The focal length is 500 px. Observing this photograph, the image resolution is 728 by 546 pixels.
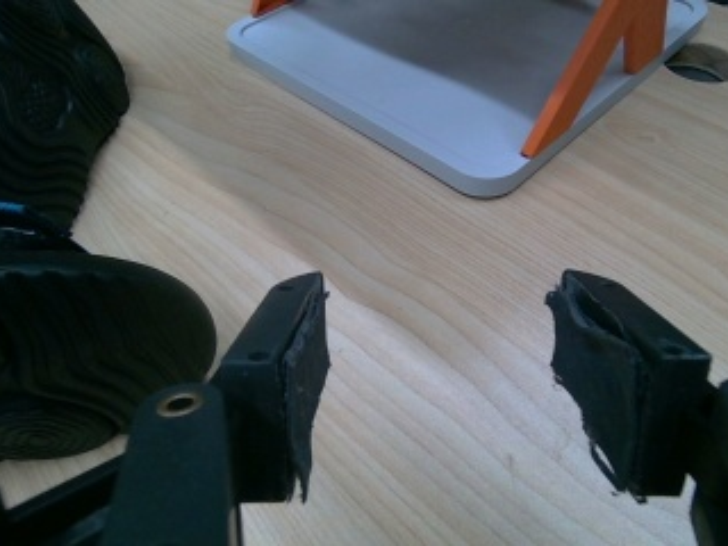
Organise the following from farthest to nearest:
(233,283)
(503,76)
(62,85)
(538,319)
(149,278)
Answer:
(503,76) → (62,85) → (233,283) → (538,319) → (149,278)

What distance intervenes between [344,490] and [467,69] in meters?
0.252

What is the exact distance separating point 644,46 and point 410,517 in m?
0.286

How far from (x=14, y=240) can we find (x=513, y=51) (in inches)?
11.43

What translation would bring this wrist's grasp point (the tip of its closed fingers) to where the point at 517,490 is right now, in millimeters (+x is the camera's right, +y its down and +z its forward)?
(36, 69, 56)

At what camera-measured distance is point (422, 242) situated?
0.779ft

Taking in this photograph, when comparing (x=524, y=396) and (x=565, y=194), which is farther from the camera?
(x=565, y=194)

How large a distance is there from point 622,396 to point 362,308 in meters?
0.150

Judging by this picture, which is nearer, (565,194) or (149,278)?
(149,278)

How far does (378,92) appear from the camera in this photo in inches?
11.70

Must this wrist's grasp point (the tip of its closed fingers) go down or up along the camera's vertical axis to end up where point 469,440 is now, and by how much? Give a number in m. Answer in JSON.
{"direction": "down", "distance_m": 0.055}

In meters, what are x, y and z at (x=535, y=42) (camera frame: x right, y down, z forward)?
(0.115, -0.154, 0.320)

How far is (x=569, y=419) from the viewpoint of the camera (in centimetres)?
18.0

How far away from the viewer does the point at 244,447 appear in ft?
0.240

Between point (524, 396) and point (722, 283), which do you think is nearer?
point (524, 396)

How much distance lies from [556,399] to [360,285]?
0.096 meters

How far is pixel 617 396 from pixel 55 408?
0.544 ft

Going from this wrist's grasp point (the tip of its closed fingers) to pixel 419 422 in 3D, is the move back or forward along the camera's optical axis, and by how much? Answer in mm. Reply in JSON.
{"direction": "forward", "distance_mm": 74}

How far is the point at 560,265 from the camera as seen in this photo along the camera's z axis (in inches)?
8.77

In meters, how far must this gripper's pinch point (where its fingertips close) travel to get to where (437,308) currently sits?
0.105

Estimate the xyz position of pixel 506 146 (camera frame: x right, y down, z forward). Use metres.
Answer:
(0.075, -0.066, 0.255)

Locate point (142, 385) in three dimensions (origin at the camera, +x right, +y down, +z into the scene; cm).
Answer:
(-7.5, 3.9, 17.5)

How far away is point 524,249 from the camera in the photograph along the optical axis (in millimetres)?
230

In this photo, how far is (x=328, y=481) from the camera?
6.94 inches

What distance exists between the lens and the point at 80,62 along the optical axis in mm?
285

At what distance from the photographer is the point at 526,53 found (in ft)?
1.026

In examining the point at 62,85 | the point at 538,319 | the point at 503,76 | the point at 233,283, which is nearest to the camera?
the point at 538,319
